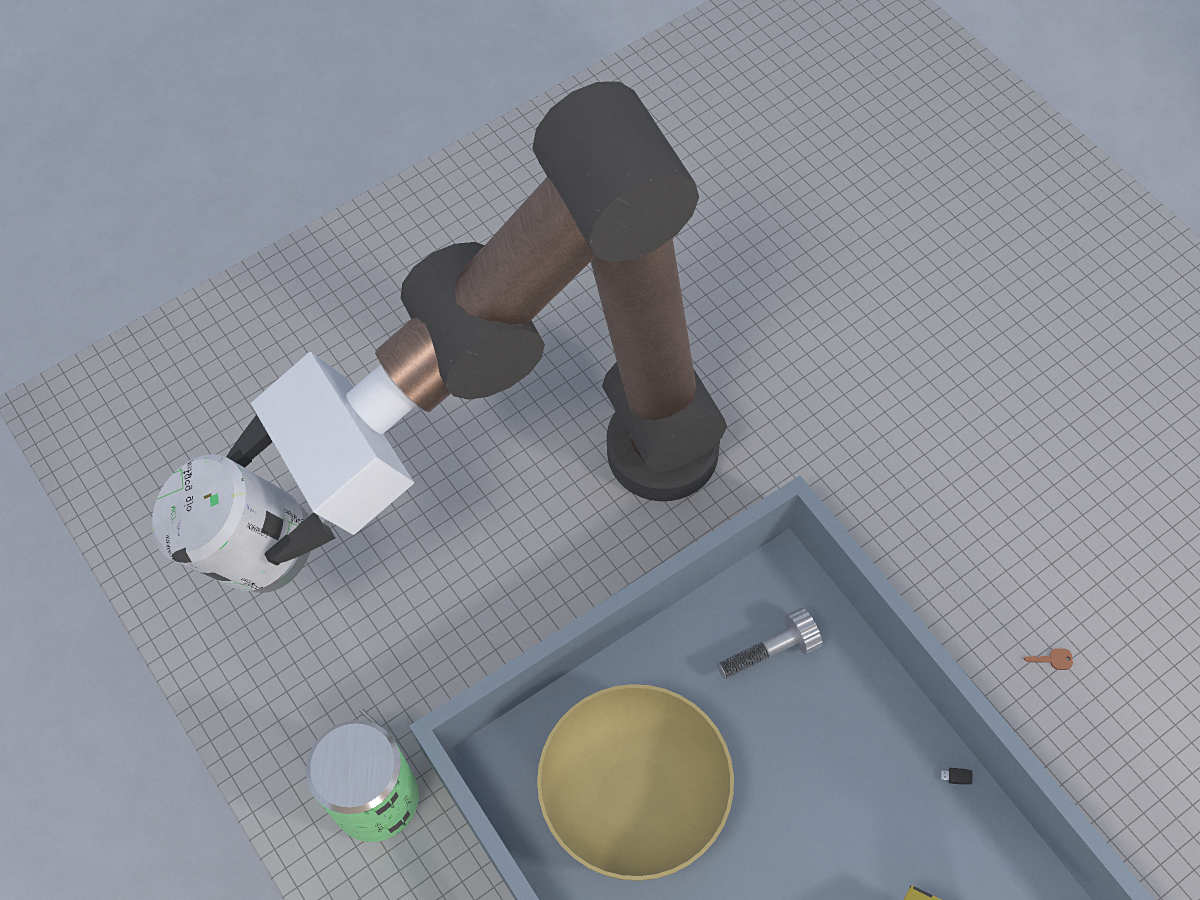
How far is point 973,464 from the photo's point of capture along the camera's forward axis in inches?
52.38

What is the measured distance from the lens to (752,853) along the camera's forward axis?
1168 mm

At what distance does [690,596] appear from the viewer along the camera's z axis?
4.180 feet

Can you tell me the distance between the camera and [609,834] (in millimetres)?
1173

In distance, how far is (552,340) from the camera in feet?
4.613

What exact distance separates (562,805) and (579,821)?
2.0 centimetres

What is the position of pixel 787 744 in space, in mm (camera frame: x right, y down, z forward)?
(160, 252, 1210)

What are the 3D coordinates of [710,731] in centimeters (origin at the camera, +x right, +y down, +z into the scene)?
(9.1, 23.2, 116.5)

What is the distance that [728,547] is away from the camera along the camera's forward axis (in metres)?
1.239

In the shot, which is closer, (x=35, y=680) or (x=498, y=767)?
(x=498, y=767)

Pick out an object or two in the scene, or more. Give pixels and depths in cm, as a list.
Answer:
- key (1055,659): 123.8 cm
- can (362,780): 109.7 cm

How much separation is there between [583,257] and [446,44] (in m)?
1.633

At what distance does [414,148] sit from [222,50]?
41.8 cm

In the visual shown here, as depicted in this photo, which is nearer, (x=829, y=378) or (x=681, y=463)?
(x=681, y=463)

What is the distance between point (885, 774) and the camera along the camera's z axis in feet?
3.922

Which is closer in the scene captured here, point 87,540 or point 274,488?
point 274,488

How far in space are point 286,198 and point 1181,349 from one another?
1475 millimetres

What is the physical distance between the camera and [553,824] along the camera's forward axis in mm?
1137
